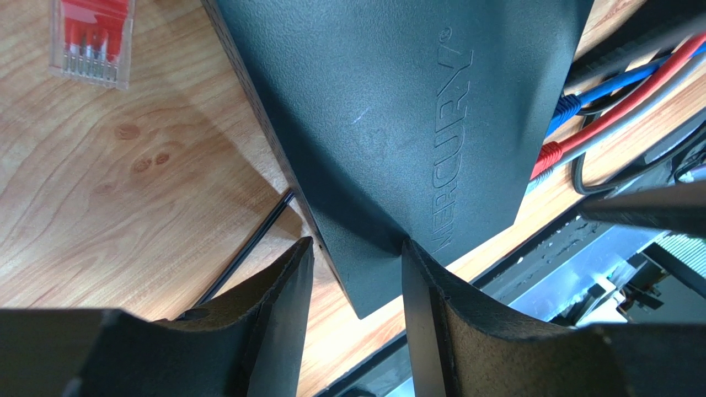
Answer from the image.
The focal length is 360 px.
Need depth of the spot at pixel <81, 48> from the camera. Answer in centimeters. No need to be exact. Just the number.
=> 7
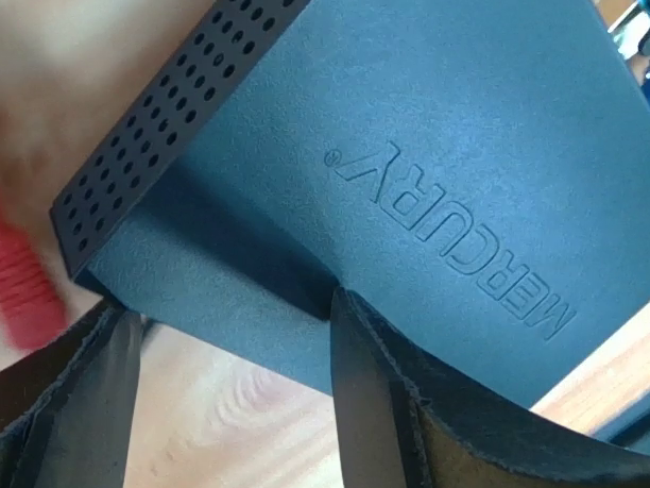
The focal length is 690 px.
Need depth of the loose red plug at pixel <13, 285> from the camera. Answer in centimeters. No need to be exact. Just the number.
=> 14
